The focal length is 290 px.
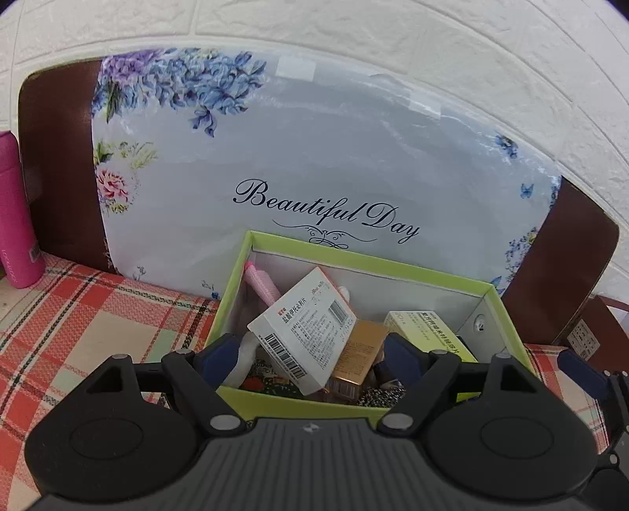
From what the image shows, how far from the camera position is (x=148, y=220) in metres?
0.258

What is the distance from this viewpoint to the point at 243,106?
7.83 inches

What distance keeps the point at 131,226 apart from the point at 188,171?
0.095 meters

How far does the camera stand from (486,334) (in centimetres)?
27.4

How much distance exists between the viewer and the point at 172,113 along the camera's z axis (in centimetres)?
19.8

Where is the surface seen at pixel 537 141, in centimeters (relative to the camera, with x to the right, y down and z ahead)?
(23.8, -13.0, 21.4)

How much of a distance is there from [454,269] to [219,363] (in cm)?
26.0

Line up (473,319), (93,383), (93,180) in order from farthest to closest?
(473,319) > (93,180) > (93,383)

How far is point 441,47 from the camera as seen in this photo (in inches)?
7.03

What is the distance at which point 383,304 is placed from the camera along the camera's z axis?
0.304 metres

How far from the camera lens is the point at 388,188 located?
237 mm

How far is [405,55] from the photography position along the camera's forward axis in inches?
7.39

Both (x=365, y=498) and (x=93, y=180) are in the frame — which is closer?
(x=365, y=498)

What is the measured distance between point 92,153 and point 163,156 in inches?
3.48

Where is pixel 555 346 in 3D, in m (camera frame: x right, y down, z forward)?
(0.427, 0.139, 0.360)

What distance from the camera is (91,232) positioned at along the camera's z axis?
269mm

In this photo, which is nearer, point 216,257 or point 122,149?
point 122,149

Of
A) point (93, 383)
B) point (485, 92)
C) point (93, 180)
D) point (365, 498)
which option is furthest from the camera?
point (93, 180)

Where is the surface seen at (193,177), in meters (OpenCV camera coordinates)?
(-0.102, -0.078, 0.233)

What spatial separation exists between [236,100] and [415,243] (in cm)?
20.3

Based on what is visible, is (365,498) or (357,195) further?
(357,195)

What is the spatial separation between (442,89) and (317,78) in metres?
0.112

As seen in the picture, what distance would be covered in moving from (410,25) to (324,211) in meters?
0.187
